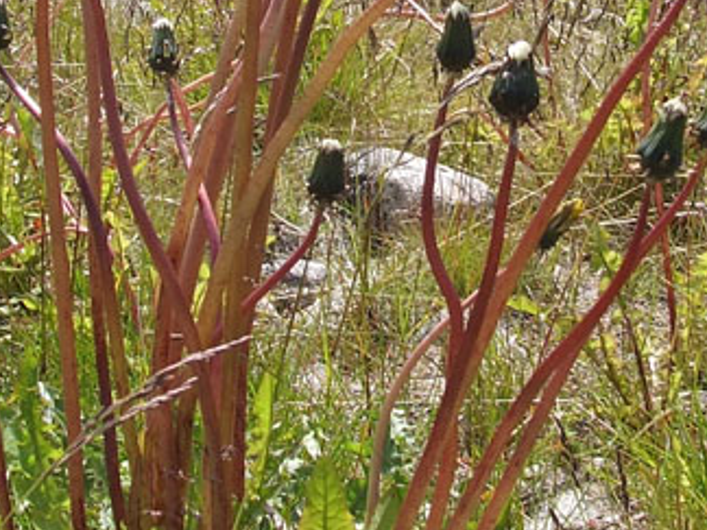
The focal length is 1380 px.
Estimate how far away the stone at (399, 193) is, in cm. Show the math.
Opposite edges: (347, 191), (493, 192)
Actual span ≈ 25.6 cm
Span in the image = √((493 − 347)² + (192 − 191)²) = 146 px
Depth = focal length × actual span ÷ span in the image = 1380 × 25.6 ÷ 146 = 242.0 cm
